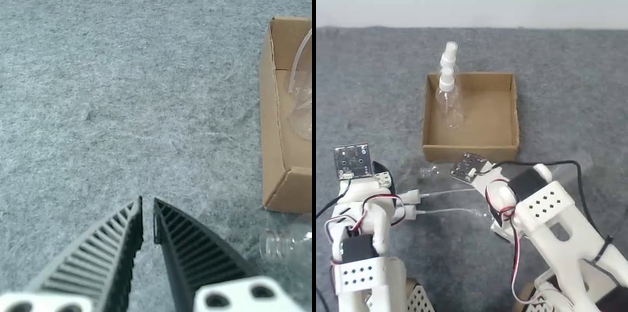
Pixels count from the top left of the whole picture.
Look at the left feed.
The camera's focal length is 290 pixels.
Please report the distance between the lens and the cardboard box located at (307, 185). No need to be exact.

Roughly 0.19 m.

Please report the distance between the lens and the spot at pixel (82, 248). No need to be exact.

Roughly 0.09 m.

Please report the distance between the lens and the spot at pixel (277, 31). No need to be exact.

Roughly 0.29 m.

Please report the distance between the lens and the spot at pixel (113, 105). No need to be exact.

Roughly 0.31 m.

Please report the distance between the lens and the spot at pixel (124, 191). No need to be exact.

Roughly 0.26 m.

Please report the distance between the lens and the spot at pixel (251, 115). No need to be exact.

Roughly 0.29 m.

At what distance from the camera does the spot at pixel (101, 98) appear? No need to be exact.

It's 0.32 m away.

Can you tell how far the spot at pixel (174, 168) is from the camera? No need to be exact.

It's 0.27 m away.

